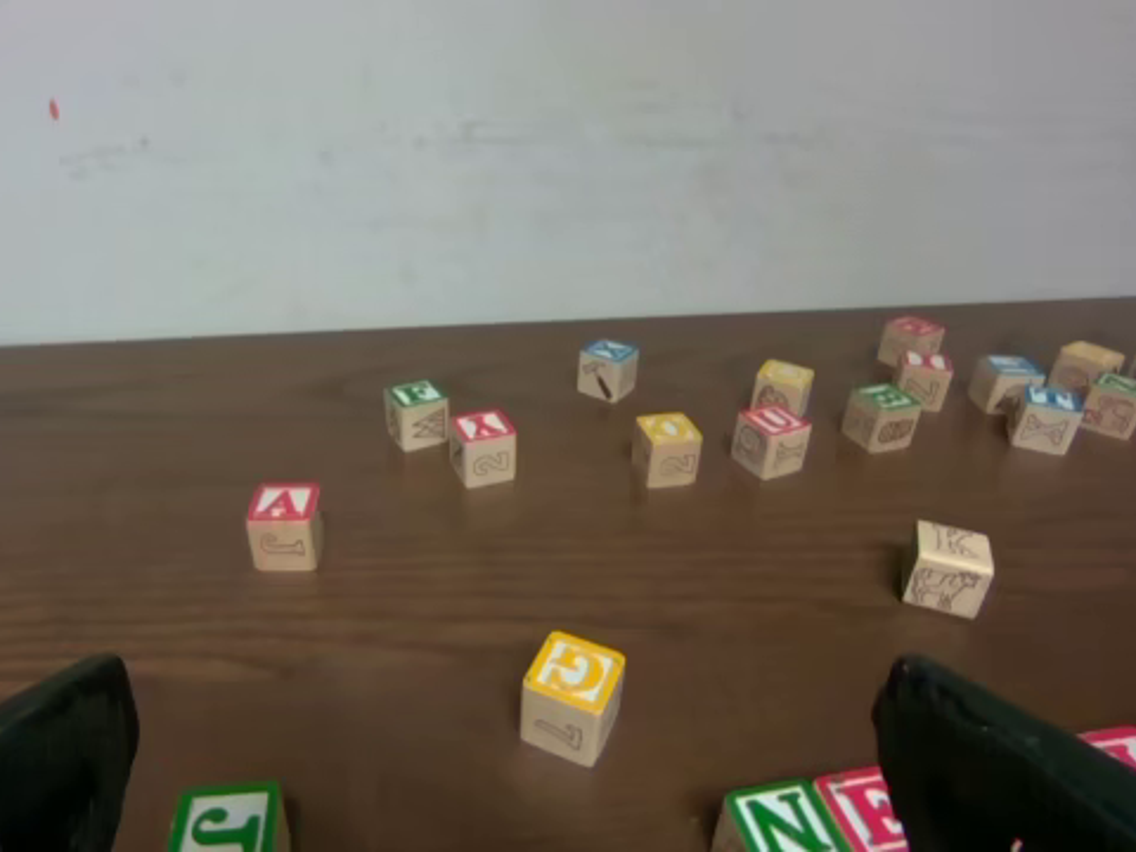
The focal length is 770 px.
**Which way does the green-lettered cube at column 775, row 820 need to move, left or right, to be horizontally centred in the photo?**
left

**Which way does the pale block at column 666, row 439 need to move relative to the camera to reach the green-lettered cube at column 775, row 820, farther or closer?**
closer

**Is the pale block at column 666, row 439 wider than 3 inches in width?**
nope

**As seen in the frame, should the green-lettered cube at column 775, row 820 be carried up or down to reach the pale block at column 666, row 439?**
up

